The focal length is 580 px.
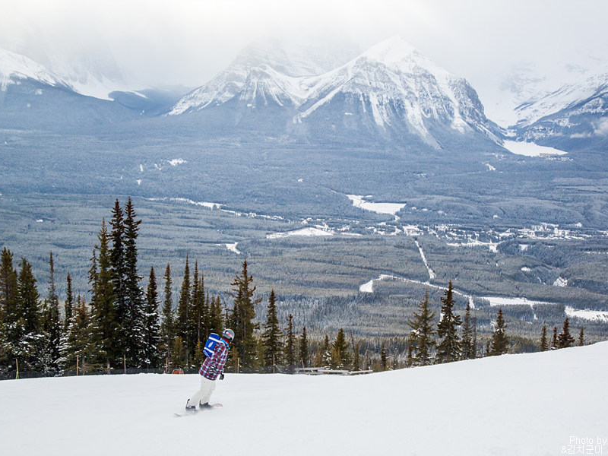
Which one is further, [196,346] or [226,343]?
[196,346]

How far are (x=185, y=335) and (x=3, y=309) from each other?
12.4 metres

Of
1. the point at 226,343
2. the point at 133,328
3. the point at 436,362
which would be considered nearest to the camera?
the point at 226,343

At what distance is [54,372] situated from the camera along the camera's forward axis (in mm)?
38374

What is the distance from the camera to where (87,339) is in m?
33.4

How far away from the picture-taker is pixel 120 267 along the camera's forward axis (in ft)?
118

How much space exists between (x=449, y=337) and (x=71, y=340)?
26333mm

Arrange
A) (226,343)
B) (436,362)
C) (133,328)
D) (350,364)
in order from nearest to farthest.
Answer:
(226,343) < (133,328) < (436,362) < (350,364)

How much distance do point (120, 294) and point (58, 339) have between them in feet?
29.3

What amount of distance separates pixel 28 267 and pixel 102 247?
10.6 metres

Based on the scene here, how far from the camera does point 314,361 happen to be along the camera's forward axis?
5609 cm

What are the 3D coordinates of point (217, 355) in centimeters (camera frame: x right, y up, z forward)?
(-218, -321, 1462)

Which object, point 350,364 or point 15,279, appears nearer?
point 15,279

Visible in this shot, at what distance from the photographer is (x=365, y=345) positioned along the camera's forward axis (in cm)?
7587

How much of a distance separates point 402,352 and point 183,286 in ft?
130

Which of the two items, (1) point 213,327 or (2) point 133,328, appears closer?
(2) point 133,328

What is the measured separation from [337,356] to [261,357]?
23.1ft

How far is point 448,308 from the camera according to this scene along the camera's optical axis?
140ft

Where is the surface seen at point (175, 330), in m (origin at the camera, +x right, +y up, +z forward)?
(-9.76, -7.74, 43.91)

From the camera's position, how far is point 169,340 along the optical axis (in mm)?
43628

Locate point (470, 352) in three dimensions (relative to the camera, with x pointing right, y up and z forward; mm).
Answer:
(13776, -10303, 47844)

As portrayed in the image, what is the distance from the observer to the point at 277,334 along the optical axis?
46.3 metres

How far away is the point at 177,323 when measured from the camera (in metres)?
43.8
